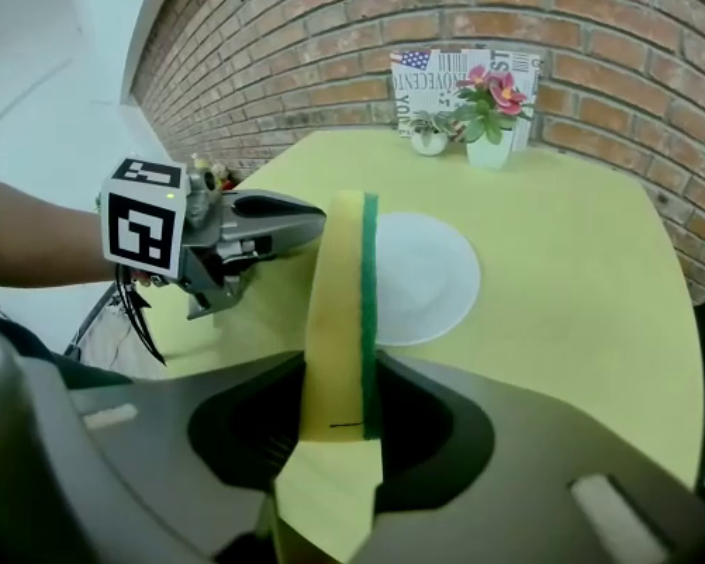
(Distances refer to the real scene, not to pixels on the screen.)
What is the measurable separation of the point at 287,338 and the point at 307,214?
12.2 cm

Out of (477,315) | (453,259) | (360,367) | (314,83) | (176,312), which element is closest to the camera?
(360,367)

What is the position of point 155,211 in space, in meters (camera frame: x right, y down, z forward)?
(-0.149, -0.048, 0.119)

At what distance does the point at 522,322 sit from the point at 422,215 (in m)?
0.150

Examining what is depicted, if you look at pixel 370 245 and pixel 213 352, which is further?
pixel 213 352

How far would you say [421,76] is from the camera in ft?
0.853

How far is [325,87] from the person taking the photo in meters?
0.397

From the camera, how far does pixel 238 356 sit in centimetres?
19.5

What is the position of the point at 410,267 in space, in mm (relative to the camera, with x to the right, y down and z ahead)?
(57, -13, 208)

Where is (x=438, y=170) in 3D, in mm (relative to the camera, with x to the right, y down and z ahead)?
(136, -170, 291)

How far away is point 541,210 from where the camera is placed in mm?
208

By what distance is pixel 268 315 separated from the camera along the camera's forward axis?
21.5 cm

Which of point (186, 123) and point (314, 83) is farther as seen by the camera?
point (186, 123)

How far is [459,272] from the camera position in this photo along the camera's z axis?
187 millimetres

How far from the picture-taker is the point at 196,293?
0.598 feet

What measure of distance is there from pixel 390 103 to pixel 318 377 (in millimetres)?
522

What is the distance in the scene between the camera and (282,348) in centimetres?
19.2

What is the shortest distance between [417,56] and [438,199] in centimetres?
26.7

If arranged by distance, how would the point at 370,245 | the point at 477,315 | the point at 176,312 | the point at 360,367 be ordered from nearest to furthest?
the point at 360,367
the point at 370,245
the point at 477,315
the point at 176,312

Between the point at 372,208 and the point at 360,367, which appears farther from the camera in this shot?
the point at 372,208

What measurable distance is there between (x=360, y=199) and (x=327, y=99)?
20.20 inches

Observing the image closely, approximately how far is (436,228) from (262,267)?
212mm

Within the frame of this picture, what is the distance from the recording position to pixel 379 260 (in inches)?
8.58
